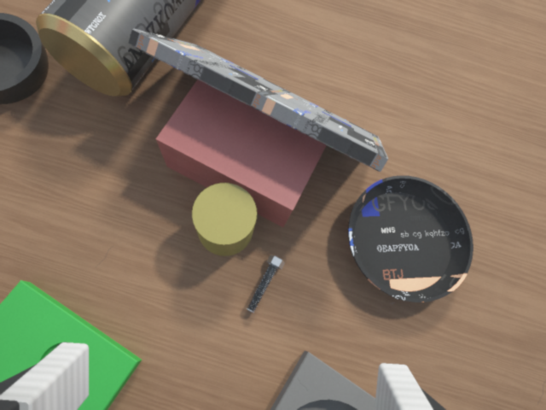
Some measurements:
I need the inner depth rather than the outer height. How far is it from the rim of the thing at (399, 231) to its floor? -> About 1.1 centimetres
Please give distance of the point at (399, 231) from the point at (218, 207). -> About 10.5 centimetres
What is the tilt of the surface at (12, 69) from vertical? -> About 90 degrees
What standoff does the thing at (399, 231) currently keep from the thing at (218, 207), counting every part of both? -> About 5.0 centimetres
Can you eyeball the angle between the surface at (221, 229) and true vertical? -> About 90 degrees
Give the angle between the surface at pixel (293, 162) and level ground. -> About 0 degrees
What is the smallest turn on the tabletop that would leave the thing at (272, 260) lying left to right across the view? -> About 62 degrees
